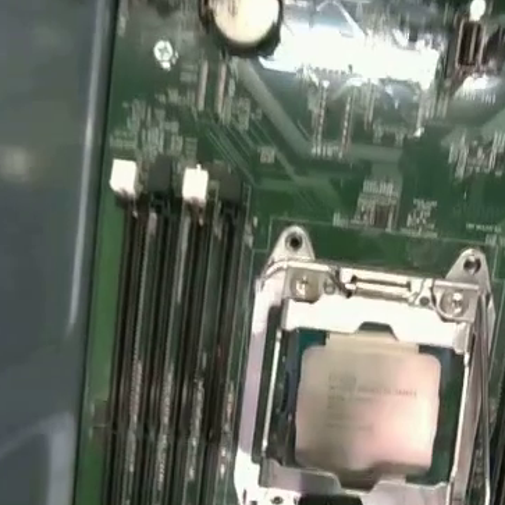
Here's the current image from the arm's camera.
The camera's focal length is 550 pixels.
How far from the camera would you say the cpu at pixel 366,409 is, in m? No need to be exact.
0.17m.

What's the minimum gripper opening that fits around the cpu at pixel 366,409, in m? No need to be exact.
0.05m.

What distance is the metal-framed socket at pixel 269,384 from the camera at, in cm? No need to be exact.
18cm.

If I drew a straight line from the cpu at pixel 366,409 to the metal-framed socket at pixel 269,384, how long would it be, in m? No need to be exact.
0.03m.

